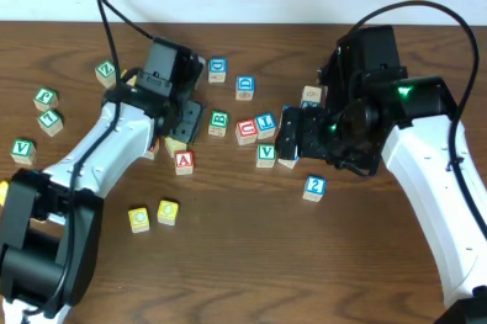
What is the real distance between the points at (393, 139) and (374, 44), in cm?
13.0
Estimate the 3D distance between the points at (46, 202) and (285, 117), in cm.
33.7
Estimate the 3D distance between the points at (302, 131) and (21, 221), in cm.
37.1
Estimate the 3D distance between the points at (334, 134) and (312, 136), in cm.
4.0
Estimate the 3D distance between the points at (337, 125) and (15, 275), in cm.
40.5
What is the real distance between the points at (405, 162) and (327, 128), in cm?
18.1
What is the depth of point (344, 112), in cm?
66.8
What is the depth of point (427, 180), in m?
0.499
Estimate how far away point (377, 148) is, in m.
0.563
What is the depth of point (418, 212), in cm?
52.3
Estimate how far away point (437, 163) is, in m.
0.501
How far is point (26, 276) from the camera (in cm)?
55.7
